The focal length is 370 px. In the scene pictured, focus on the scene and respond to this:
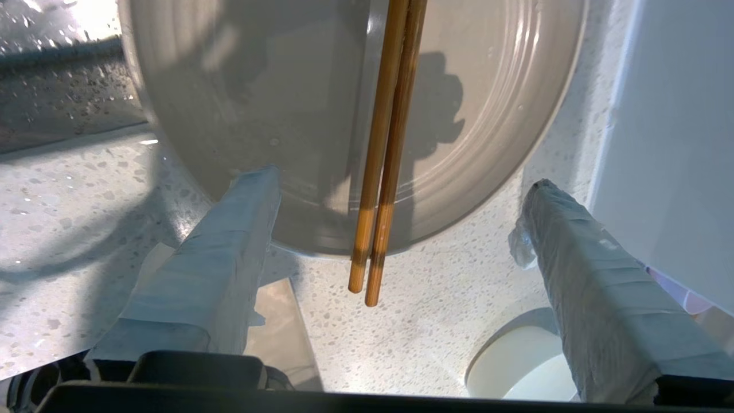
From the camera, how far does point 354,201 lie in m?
0.199
